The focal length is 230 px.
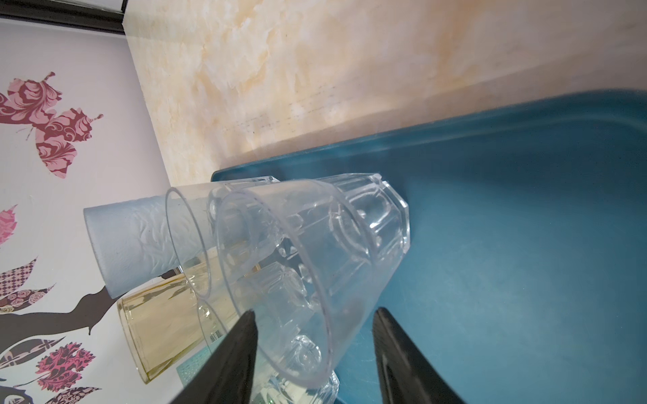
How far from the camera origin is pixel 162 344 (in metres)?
0.218

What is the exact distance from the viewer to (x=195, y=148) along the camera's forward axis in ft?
1.185

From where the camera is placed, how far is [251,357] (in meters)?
0.087

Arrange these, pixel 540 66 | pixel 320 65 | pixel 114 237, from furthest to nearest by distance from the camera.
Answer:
1. pixel 114 237
2. pixel 320 65
3. pixel 540 66

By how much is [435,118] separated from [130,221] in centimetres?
25.1

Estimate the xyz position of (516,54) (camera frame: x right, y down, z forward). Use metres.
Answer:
(0.084, -0.053, 0.094)

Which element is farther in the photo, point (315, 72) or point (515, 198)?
point (315, 72)

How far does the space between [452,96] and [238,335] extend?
0.135 meters

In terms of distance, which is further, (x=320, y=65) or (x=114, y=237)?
(x=114, y=237)

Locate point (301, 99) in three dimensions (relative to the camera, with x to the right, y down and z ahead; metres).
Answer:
(-0.010, -0.069, 0.182)

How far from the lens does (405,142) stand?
128 mm

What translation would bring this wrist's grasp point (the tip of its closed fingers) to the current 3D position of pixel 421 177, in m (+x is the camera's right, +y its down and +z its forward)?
(0.061, -0.058, 0.034)

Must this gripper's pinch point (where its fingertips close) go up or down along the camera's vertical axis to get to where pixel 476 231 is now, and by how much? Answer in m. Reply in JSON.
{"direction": "up", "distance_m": 0.031}

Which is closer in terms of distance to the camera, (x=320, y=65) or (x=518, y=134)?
(x=518, y=134)

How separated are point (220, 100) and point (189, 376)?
0.289m

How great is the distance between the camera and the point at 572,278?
0.316 ft

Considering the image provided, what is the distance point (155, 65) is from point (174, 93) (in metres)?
0.076

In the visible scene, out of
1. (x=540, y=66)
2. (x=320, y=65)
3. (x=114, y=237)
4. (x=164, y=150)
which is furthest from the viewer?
(x=164, y=150)

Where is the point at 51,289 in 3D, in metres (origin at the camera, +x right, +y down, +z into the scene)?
(-0.527, 0.183, 0.455)

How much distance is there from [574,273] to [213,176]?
332 mm

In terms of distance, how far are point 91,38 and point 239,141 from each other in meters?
0.501

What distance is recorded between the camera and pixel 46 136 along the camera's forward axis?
17.43 inches

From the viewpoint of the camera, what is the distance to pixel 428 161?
12.4 cm

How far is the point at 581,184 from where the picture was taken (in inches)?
3.46

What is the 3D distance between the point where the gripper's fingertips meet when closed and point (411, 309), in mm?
95

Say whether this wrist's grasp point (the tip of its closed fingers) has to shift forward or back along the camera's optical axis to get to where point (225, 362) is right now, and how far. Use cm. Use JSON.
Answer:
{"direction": "back", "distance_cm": 2.7}

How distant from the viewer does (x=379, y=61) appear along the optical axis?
13.3cm
